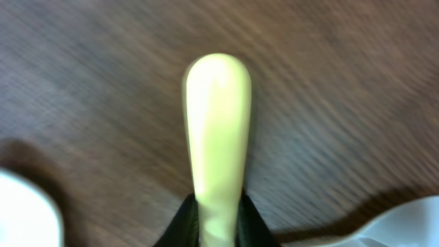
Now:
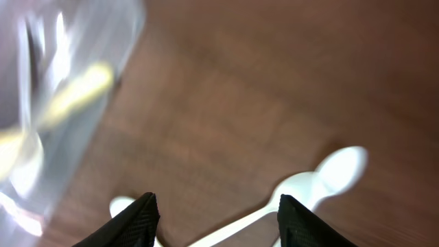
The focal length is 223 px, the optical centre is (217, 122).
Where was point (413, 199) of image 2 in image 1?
out of view
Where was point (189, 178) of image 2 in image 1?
[169, 138]
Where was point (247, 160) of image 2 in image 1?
[335, 133]
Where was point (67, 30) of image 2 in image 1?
out of view
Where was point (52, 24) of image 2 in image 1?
out of view
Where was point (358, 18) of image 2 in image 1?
out of view
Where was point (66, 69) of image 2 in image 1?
out of view
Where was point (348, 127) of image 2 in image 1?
out of view
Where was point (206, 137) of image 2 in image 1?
[245, 36]
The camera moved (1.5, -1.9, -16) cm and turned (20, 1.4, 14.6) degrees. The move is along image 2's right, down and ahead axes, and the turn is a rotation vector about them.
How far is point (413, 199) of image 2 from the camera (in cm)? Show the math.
In image 1: out of view, so can't triangulate
Depth: about 25.9 cm
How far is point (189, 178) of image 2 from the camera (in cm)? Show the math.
In image 1: (169, 138)
Lens distortion: small
With the camera's turn undone = (169, 138) rotated by (-20, -1.4, -14.6) degrees = (175, 236)
Shift in y = 236 - 178 = 58 px
Pixels from centre = 236 - 122 = 114 px
Depth = (focal length * move down - pixels from centre * move ahead) / shift = (223 * (-1.9) - 114 * (-16)) / 58 = (-423.7 - (-1824)) / 58 = 1400.3 / 58 = 24.1 cm
